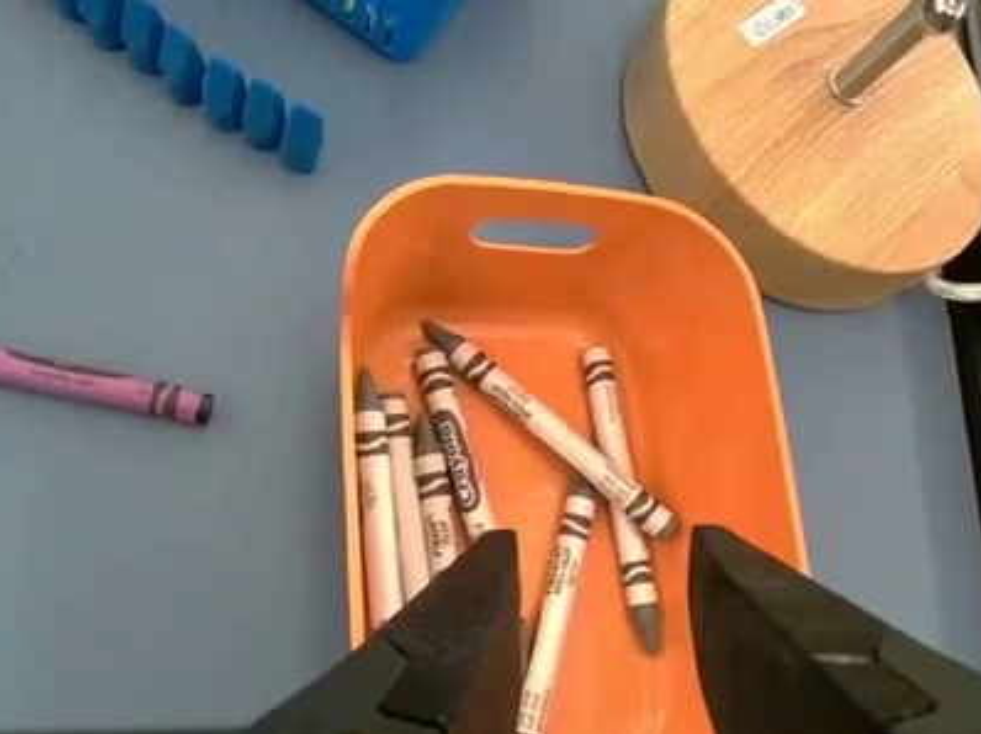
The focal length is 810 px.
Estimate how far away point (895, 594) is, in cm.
27.0
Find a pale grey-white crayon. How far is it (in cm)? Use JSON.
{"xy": [481, 370], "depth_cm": 22.9}
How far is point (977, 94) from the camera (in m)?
0.300
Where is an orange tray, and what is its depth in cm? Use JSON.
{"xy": [644, 294], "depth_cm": 22.8}
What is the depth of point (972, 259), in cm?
30.7
